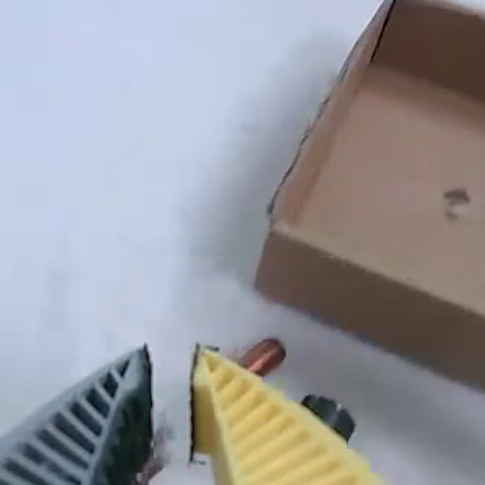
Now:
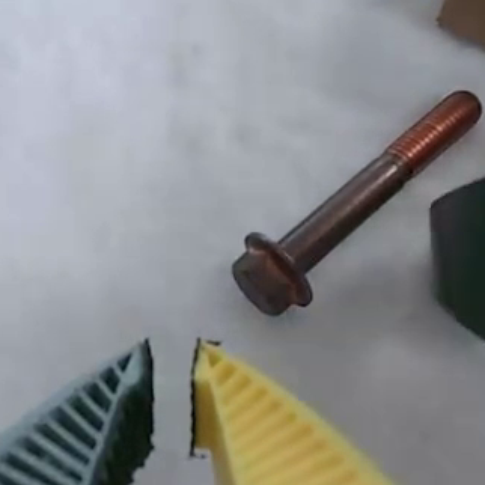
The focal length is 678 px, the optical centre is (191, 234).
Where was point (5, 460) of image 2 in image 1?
on the gripper
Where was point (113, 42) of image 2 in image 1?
[14, 290]
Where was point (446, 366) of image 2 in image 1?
out of view
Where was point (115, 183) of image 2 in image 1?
[6, 403]
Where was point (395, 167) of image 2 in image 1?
hidden
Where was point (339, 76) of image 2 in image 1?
[185, 322]
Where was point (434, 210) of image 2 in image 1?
hidden
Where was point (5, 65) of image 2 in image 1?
out of view
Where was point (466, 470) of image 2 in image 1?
out of view
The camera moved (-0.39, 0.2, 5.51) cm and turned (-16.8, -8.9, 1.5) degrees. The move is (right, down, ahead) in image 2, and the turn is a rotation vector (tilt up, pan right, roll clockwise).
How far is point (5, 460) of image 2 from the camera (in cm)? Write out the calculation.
Match in image 1: it moves with the camera, so can't triangulate
Estimated depth: about 9.2 cm
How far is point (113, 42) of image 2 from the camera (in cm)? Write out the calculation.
Match in image 1: (14, 290)
Lens distortion: small
Corrected for the turn = (14, 290) rotated by (16.8, 8.9, -1.5) degrees = (120, 93)
Disparity in y = 93 - 42 = 51 px
Pixels from centre = 93 - 234 = -141 px
Depth = (focal length * move down - pixels from centre * move ahead) / disparity = (678 * 0.2 - (-141) * 5.51) / 51 = (135.6 - (-776.91)) / 51 = 912.51 / 51 = 17.9 cm
